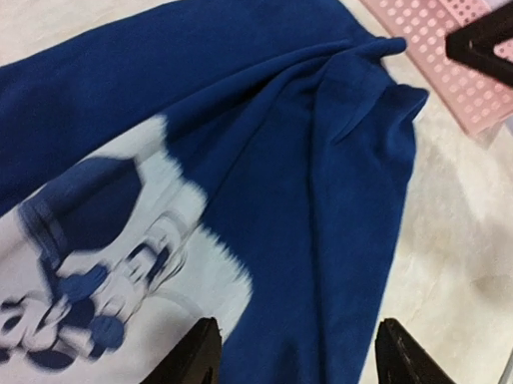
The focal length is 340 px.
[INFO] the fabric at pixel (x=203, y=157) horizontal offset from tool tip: Left 6 centimetres
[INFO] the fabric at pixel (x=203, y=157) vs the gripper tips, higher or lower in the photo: Higher
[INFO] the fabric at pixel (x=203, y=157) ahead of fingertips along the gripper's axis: 13 centimetres
